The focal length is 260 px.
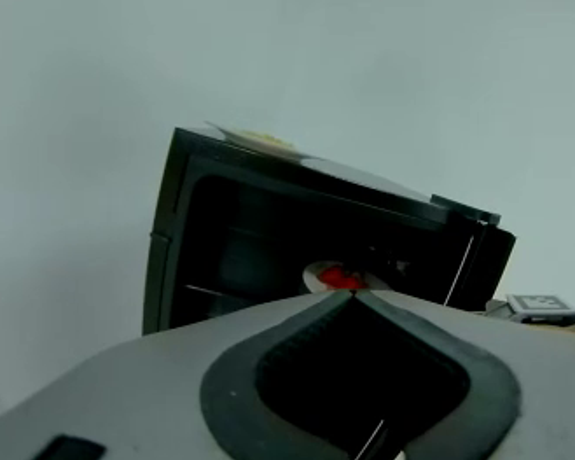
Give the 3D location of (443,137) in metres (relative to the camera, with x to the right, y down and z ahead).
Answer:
(0.543, -0.310, 0.775)

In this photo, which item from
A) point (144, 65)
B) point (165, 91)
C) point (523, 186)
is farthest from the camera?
point (523, 186)

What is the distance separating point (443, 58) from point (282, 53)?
622mm

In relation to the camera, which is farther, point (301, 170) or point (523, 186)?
point (523, 186)

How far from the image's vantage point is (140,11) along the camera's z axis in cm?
42.1

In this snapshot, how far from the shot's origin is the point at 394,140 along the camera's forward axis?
83.6cm

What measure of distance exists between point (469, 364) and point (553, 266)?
4.035 ft

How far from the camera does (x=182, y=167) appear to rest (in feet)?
0.811

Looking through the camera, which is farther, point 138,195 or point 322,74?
point 322,74

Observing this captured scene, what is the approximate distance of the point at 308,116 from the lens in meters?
0.909

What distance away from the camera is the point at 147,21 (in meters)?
0.447

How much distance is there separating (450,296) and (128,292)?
698 millimetres

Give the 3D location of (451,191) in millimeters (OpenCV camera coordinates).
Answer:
(581, -116, 816)

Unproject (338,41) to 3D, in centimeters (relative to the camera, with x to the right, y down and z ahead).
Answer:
(16.4, -69.7, 80.1)

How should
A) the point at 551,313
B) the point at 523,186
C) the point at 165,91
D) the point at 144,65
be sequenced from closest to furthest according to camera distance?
the point at 551,313 → the point at 144,65 → the point at 165,91 → the point at 523,186

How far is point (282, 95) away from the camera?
92.0 cm

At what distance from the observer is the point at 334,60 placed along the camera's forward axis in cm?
82.6

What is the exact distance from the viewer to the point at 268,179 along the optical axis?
263 millimetres

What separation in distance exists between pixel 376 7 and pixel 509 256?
98.8cm

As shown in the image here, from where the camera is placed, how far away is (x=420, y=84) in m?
0.751

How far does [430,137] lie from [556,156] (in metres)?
0.531

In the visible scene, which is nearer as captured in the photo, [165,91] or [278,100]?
[165,91]

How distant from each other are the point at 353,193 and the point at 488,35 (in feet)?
3.229
